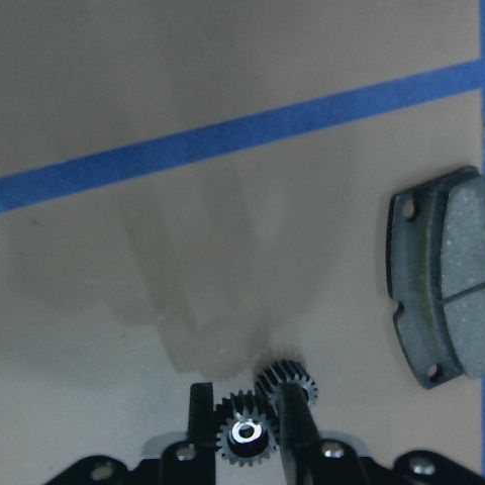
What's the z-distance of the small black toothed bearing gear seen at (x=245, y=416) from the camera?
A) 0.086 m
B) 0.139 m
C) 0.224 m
B
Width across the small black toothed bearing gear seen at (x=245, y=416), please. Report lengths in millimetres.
16 mm.
